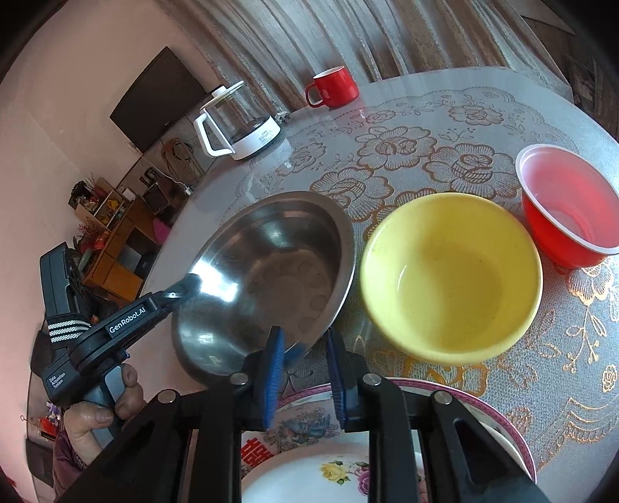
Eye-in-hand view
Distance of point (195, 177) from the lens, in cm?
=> about 196.2 centimetres
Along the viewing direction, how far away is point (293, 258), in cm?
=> about 22.3 centimetres
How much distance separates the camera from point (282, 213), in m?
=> about 0.217 metres
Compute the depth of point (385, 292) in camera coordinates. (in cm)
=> about 13.9 centimetres
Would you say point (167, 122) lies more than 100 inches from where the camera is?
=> no
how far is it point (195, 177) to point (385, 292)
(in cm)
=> about 230.1 centimetres
